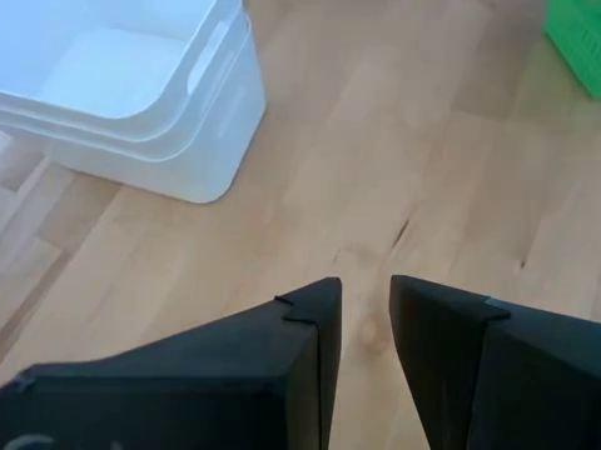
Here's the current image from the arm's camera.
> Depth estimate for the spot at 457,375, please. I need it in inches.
2.5 inches
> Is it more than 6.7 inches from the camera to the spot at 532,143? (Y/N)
Y
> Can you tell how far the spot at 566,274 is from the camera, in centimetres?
29.7 centimetres
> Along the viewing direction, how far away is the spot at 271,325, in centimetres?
6.2 centimetres
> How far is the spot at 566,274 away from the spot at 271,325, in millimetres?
315 millimetres
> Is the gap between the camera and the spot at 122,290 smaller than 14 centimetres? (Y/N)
N
